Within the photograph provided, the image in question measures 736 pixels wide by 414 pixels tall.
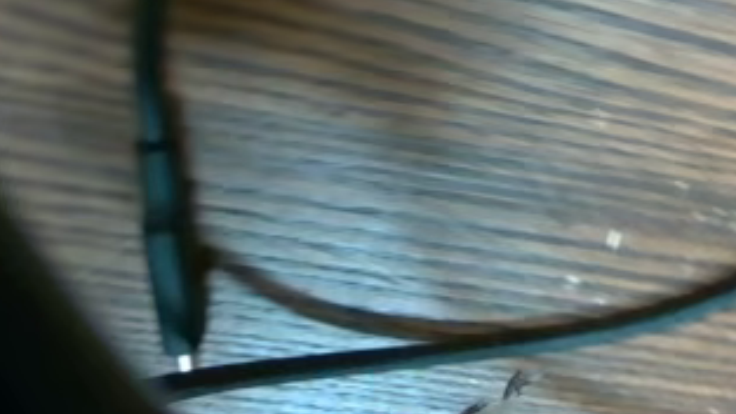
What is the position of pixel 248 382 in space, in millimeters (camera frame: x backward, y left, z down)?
(-142, 21, 32)

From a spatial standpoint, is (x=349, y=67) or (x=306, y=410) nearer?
(x=349, y=67)

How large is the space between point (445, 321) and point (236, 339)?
3.7 cm

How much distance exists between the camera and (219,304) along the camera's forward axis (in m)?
0.135

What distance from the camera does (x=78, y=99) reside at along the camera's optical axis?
0.119 metres

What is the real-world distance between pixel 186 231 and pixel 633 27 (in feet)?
0.257

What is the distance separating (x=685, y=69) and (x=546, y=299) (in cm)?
4.7

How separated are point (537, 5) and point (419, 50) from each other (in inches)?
0.75

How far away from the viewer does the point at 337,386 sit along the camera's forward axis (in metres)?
0.143

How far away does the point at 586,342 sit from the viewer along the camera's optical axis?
5.47 inches

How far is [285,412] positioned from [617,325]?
0.064 meters

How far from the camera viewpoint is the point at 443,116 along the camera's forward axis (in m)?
0.120

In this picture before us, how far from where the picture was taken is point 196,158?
12.3cm

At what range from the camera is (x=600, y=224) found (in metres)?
0.129

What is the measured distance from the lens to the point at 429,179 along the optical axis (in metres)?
0.125

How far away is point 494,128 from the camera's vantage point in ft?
0.397

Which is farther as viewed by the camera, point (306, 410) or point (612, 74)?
point (306, 410)

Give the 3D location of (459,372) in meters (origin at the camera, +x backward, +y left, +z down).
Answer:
(-0.142, -0.017, 0.031)

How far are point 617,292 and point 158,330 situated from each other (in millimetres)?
80

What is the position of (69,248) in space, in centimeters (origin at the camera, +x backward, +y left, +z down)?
(-13.0, 4.8, 0.7)

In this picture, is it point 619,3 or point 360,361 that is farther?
point 360,361
